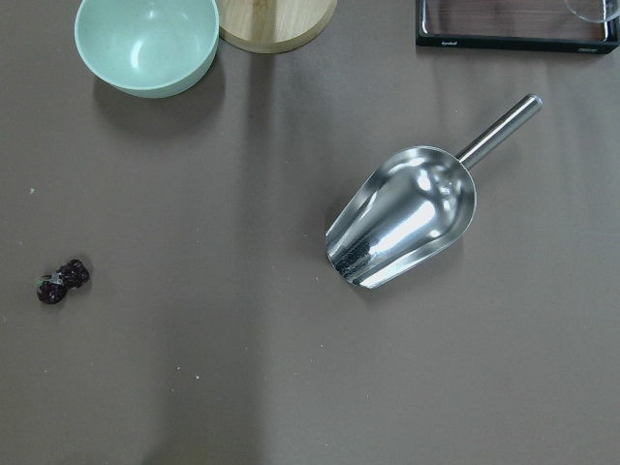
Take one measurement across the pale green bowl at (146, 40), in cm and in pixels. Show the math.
Actual span ≈ 12.7 cm
Opposite edges: (77, 49), (216, 49)
Apparent span = 216 - 77 = 139 px
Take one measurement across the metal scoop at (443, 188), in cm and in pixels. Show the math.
Actual span ≈ 8.6 cm
Opposite edges: (405, 150), (472, 217)
Apparent span = sqrt((472 - 405)^2 + (217 - 150)^2) = 95 px
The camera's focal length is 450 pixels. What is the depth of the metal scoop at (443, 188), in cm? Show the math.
Depth = focal length * actual span / apparent span = 450 * 8.6 / 95 = 40.7 cm
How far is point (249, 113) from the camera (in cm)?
46.2
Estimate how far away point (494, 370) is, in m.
0.418
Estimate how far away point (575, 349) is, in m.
0.422
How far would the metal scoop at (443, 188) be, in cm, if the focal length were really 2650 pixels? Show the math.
Depth = focal length * actual span / apparent span = 2650 * 8.6 / 95 = 239.9 cm
